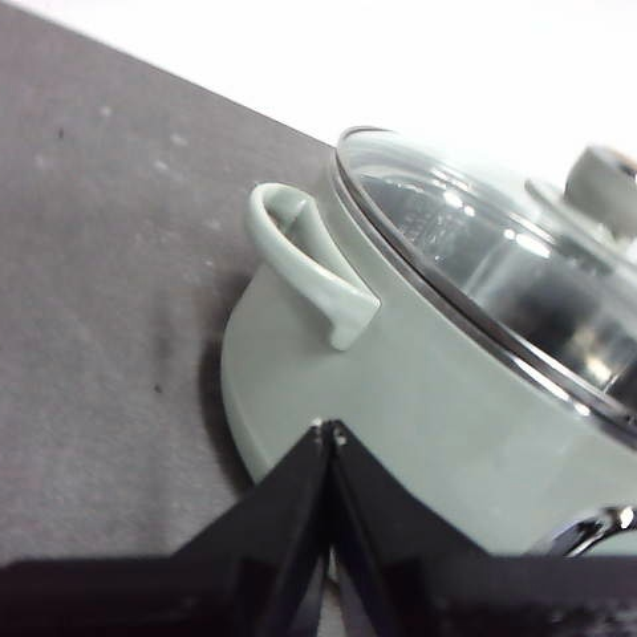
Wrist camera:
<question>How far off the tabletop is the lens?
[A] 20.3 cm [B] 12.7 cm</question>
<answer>A</answer>
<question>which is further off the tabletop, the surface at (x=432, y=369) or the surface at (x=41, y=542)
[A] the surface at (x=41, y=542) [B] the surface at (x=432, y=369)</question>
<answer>B</answer>
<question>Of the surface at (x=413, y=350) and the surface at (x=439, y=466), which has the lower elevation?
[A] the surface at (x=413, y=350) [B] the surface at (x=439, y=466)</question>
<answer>B</answer>
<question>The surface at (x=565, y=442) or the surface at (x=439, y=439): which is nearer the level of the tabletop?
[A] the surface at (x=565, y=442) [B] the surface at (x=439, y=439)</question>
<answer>B</answer>
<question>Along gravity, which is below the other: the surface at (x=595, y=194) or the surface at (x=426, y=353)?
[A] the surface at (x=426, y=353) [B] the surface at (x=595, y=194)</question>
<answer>A</answer>
